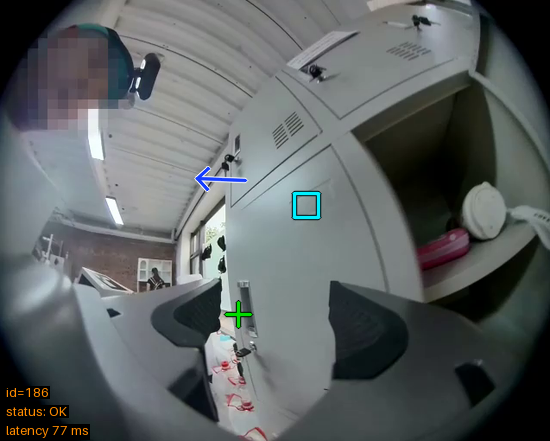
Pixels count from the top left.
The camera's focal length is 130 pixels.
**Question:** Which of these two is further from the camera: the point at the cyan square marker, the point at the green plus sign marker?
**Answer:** point at the green plus sign marker

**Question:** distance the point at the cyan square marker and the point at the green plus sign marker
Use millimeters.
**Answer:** 256

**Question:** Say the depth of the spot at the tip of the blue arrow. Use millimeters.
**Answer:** 2084

